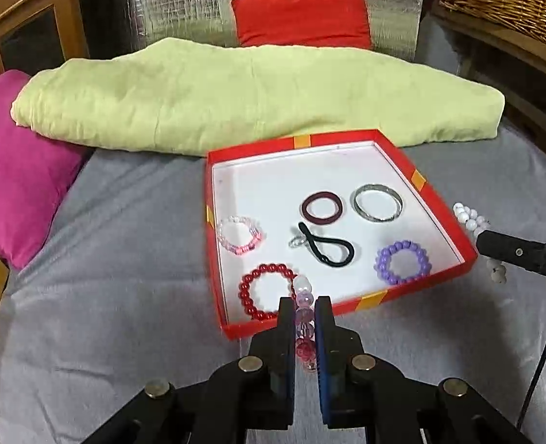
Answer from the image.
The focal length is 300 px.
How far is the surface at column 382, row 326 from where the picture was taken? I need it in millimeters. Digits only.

249

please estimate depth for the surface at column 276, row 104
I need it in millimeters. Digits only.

423

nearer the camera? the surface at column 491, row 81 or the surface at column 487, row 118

surface at column 487, row 118

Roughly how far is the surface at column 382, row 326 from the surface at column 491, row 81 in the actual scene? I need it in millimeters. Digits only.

1065

